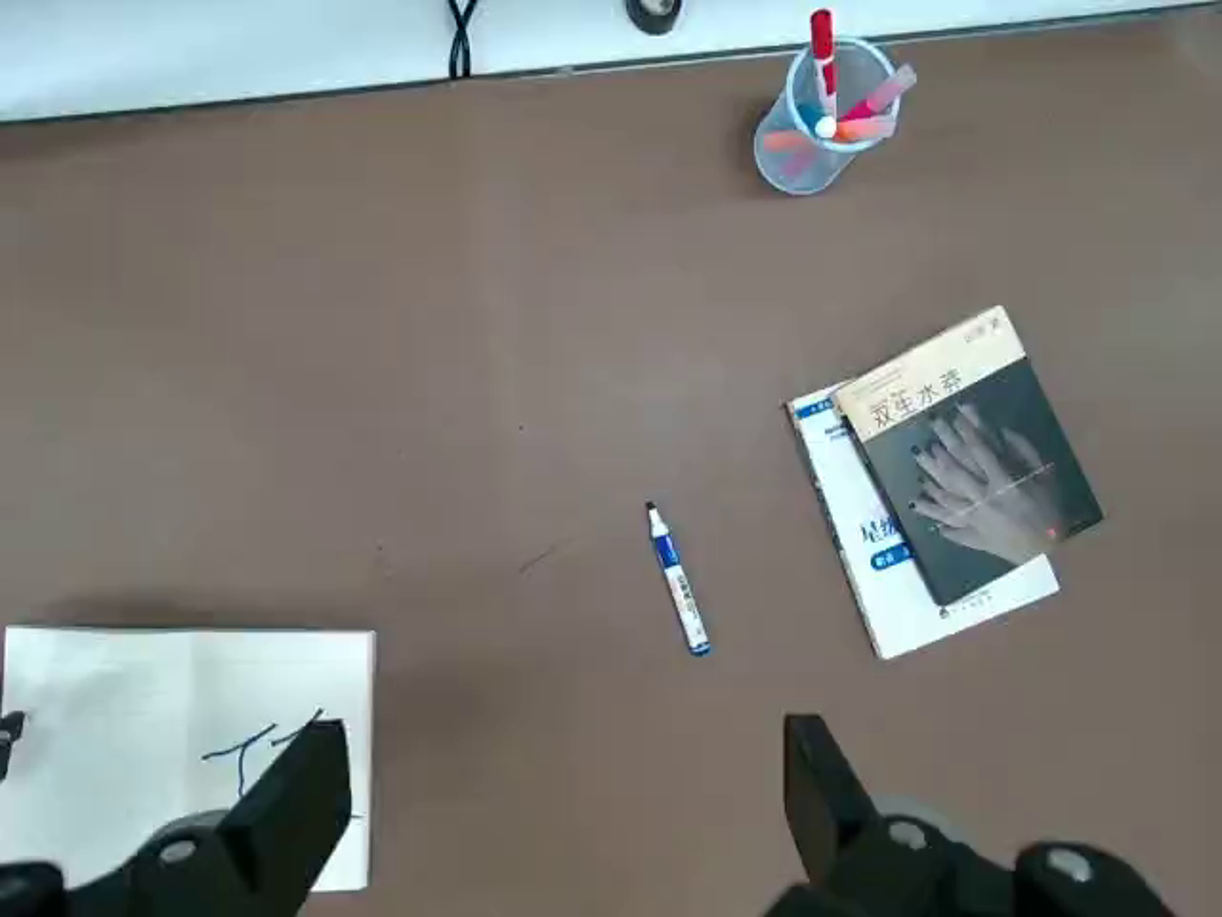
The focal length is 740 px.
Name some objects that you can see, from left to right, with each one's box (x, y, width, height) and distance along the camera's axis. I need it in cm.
open white notebook: [0, 627, 374, 263]; 59.4 cm
blue white marker: [645, 502, 65, 153]; 62.4 cm
clear plastic cup: [754, 38, 141, 157]; 57.2 cm
white blue book: [787, 386, 273, 273]; 63.6 cm
red marker: [811, 10, 25, 108]; 53.4 cm
dark gray book: [834, 306, 268, 298]; 62.6 cm
pink marker: [840, 63, 76, 57]; 55.6 cm

